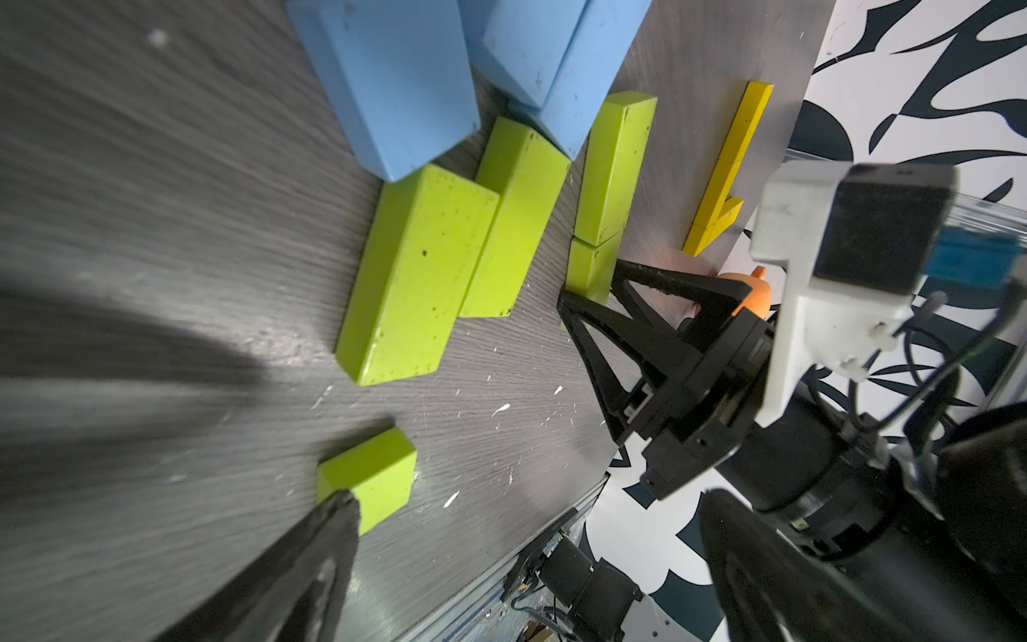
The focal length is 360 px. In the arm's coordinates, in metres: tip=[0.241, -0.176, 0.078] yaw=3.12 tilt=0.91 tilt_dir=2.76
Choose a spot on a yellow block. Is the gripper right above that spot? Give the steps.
Yellow block: pixel (718, 208)
Spot straight below the gripper: (380, 377)
Gap right in the picture ~ 0.350 m
Gap up in the picture ~ -0.076 m (measured parallel to the ground, though from here the point appears above the landing spot)
Picture right, in the arm's axes = (cos(yaw), sin(yaw)) = (cos(3.12), sin(3.12)) = (-1.000, 0.022)
Picture up, in the arm's axes = (-sin(yaw), cos(yaw)) = (-0.022, -1.000)
Move = gap right * picture right + gap up * picture up = 0.350 * (-1.000, 0.022) + (-0.076) * (-0.022, -1.000) = (-0.348, 0.084) m
Target = tip + move = (0.241, -0.176) + (-0.348, 0.084) = (-0.107, -0.092) m
Length of the move = sqrt((-0.348)**2 + 0.084**2) = 0.358 m
Lined up (within 0.02 m)? 0.358 >= 0.02, so no
